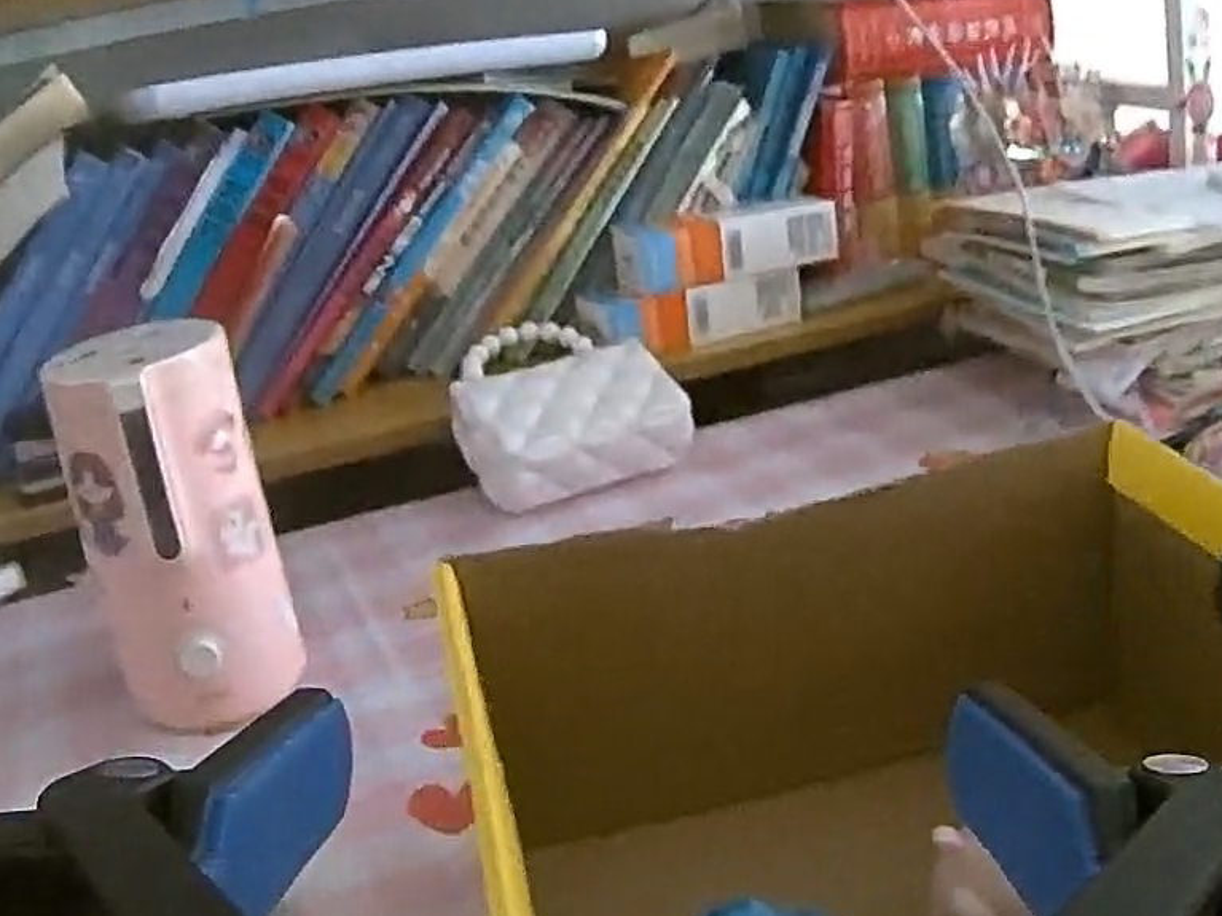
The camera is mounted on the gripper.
1. Would a camera move just long enough to touch the white quilted purse be too short to touch the pink cylinder located at <174, 532>?
A: no B: yes
A
2. A tight bounding box around the white quilted purse must grow to also include the pink cylinder located at <174, 532>. Which side edge has to be pushed outward, the right or left one?
A: right B: left
B
3. Compared with the left side of the image, does the right side show less or more of the pink cylinder located at <174, 532>?
A: less B: more
A
